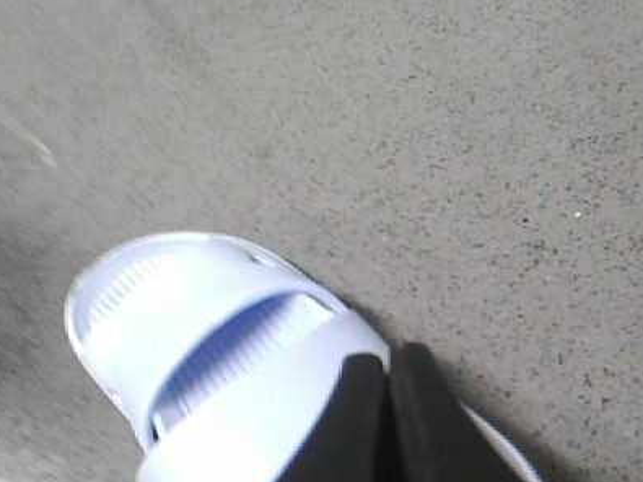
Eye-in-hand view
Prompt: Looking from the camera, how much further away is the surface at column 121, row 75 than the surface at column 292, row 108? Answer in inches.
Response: That's about 4.7 in.

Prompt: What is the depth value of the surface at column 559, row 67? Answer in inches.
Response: I'd estimate 16.5 in.

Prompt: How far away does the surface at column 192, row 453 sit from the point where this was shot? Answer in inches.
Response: Somewhere near 9.8 in.

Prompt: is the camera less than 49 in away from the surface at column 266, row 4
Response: Yes.

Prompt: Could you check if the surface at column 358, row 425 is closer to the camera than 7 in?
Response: Yes.

